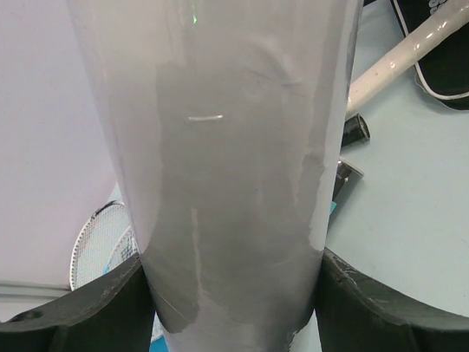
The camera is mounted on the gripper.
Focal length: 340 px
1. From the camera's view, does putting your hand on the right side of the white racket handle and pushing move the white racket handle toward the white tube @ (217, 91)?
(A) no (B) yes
B
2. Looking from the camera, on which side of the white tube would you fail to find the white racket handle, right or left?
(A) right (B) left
B
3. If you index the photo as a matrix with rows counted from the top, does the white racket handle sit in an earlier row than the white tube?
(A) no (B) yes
B
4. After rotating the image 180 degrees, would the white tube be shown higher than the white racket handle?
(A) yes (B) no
A
